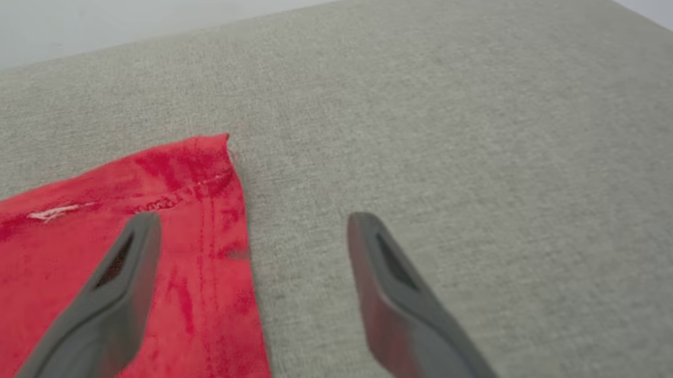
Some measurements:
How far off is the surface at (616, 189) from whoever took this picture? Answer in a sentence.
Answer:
The distance from the camera to the surface at (616, 189) is 19.7 centimetres.
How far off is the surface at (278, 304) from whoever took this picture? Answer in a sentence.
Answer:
The distance from the camera to the surface at (278, 304) is 15.5 centimetres.
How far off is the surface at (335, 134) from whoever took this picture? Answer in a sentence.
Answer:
The distance from the camera to the surface at (335, 134) is 22.2 centimetres.
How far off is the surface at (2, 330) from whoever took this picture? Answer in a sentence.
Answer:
The distance from the camera to the surface at (2, 330) is 14.0 centimetres.
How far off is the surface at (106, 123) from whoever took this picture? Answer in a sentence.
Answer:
The distance from the camera to the surface at (106, 123) is 23.5 centimetres.
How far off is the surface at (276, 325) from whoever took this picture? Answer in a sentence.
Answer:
The distance from the camera to the surface at (276, 325) is 14.9 centimetres.
